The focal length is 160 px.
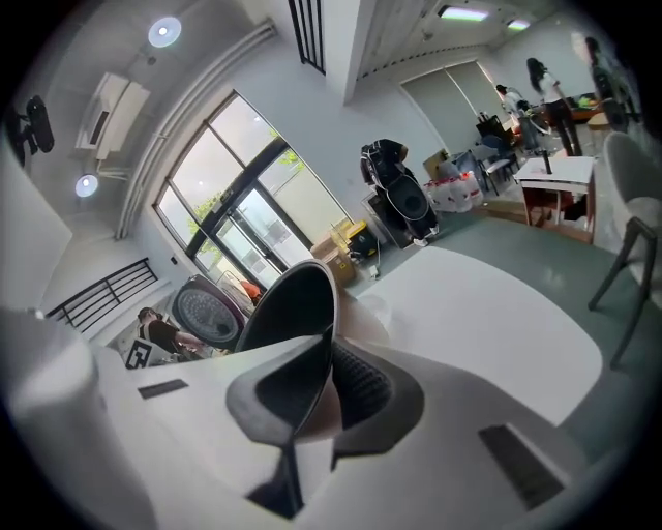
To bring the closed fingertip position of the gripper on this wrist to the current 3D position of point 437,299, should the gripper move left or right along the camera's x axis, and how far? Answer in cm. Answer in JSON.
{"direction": "right", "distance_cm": 26.9}

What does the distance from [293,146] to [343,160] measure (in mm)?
909

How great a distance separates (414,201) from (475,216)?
3.164 feet

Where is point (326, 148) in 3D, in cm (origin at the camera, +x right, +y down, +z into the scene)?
(-9.3, -190.4, 227.8)

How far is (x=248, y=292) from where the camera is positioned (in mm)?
2927

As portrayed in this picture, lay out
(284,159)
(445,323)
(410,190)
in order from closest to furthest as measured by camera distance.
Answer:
(445,323), (410,190), (284,159)

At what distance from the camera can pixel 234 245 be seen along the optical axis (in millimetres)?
3111

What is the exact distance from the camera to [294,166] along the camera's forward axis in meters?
2.606

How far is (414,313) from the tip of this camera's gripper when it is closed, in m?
0.344

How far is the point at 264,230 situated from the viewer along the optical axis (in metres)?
3.017

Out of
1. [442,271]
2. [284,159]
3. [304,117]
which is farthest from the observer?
[284,159]

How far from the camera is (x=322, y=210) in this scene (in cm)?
289.1

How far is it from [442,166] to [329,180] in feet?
6.574

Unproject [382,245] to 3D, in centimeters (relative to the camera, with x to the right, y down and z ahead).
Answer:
(84.7, -27.6, 255.3)

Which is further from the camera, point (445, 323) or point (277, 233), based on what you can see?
point (277, 233)

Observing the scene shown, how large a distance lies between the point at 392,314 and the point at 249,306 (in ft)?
11.998

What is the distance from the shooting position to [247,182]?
264.5cm

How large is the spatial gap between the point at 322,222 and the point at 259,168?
162.7 centimetres

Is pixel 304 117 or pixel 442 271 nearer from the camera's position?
pixel 442 271

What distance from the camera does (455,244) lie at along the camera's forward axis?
4.672ft

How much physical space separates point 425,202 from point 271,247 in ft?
9.317

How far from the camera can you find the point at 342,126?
212.6 cm

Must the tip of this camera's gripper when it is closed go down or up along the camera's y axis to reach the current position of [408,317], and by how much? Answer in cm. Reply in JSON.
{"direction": "down", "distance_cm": 8.8}

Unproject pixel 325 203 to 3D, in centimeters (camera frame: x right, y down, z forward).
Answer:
(-12.5, -111.3, 284.4)

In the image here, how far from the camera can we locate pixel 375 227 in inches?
98.46

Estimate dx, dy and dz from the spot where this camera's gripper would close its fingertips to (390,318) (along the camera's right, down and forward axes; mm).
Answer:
(169, 103, 298)

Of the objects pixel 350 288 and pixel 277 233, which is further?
pixel 277 233
